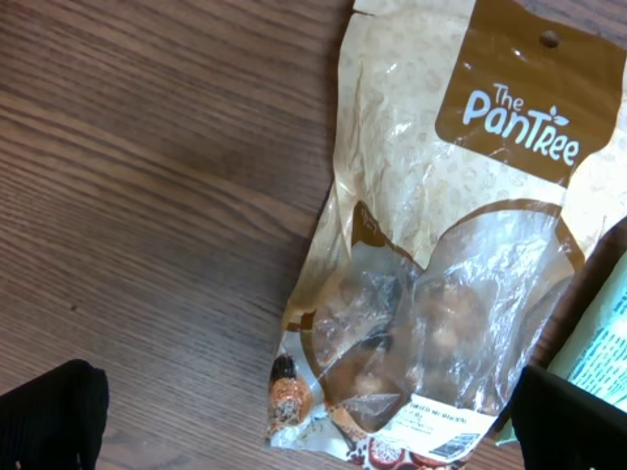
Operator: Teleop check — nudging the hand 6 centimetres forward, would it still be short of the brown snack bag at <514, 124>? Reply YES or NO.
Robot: YES
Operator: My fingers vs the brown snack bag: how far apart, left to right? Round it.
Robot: 8 centimetres to the right
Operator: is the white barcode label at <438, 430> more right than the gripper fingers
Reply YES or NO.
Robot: YES
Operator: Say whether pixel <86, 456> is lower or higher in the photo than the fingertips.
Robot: lower
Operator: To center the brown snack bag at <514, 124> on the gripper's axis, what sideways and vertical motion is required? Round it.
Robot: 8 centimetres to the right, 4 centimetres up
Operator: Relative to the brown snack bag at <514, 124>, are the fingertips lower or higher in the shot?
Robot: lower
